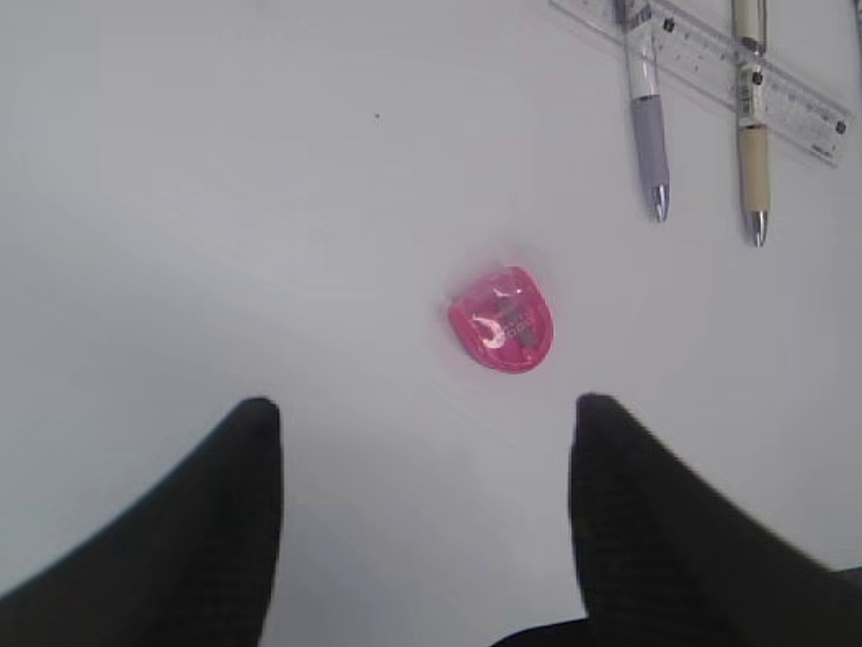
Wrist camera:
The displacement from the fingertips to the ruler in the end-effector frame is 0.12 meters to the right, 0.02 meters up and 0.27 meters forward.
Only counting the approach direction, the pink translucent pencil sharpener is forward of the fingertip plane by 0.19 meters.
I need to move sideways to line up with the pink translucent pencil sharpener, and the move is 0.03 meters to the right.
